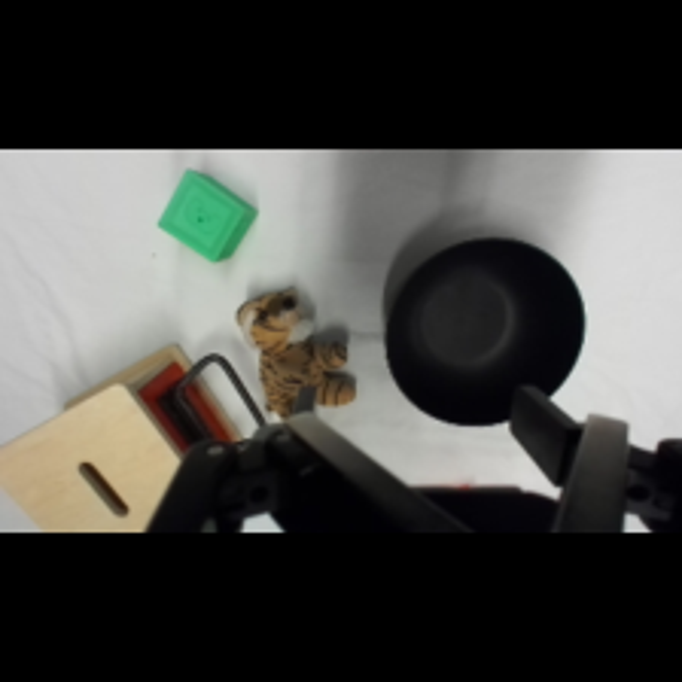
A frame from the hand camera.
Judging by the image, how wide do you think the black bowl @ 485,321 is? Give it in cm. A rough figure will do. 18
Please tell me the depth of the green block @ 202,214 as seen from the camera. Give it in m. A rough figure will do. 0.32
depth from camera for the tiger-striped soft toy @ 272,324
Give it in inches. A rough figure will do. 14
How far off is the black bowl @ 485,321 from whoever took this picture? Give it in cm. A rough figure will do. 39
